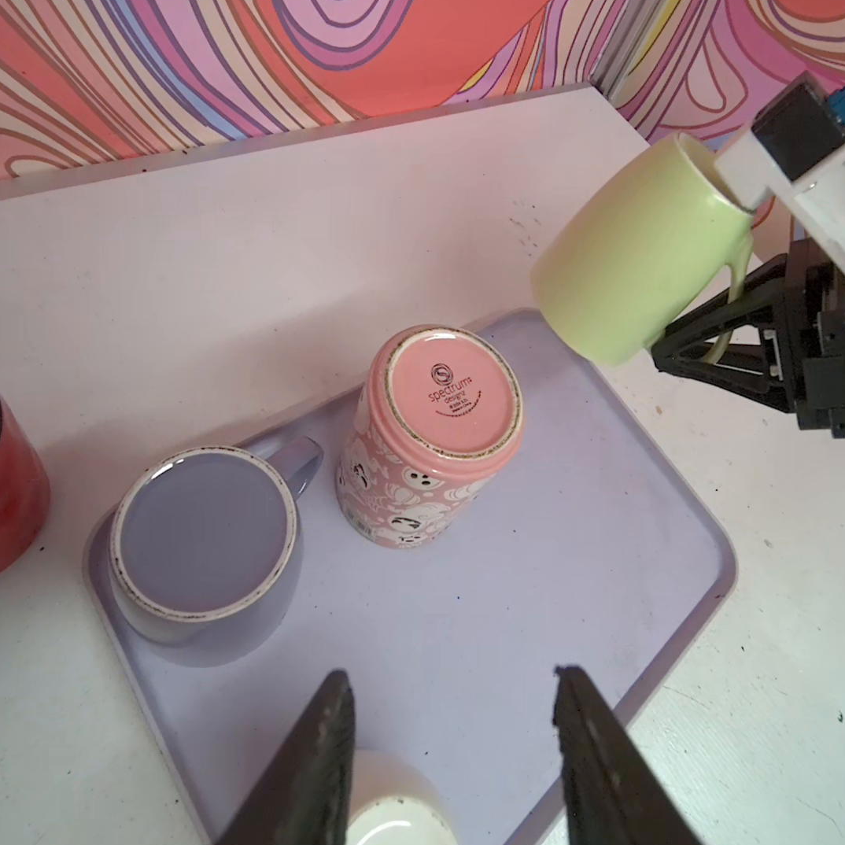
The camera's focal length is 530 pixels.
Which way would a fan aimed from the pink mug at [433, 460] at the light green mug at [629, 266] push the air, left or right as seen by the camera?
right
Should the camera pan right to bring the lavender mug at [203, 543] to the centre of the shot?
no
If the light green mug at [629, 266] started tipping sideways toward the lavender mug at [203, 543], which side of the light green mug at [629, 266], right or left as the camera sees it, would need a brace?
left
